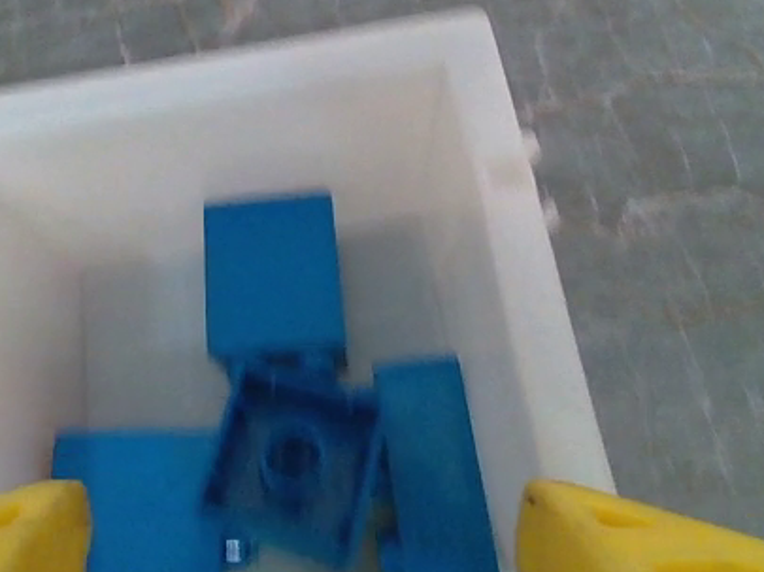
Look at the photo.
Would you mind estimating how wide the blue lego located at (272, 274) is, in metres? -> 0.032
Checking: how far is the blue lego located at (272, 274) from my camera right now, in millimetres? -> 173
